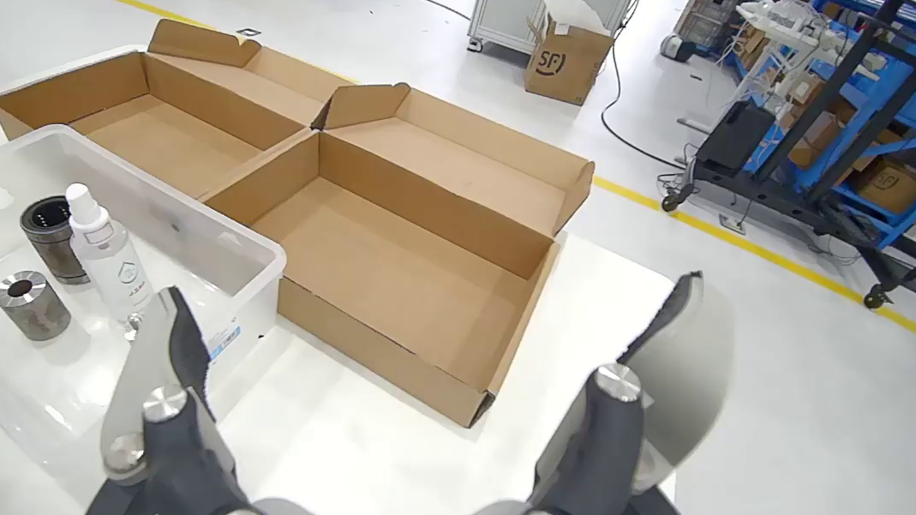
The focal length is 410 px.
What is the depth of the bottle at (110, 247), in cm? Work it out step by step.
True size: about 3.9 cm
Endpoints: (82, 264), (128, 237)
Size in the image = sqrt((128 - 82)^2 + (264 - 237)^2) = 53 px
Depth = focal length * true size / size in the image = 410 * 3.9 / 53 = 30.2 cm
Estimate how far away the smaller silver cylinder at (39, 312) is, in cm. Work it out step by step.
True size: about 6.2 cm
Endpoints: (7, 276), (59, 334)
Size in the image = sqrt((59 - 7)^2 + (334 - 276)^2) = 78 px
Depth = focal length * true size / size in the image = 410 * 6.2 / 78 = 32.6 cm
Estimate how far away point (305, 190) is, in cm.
53.2
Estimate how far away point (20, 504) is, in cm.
26.0
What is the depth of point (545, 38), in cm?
217.7
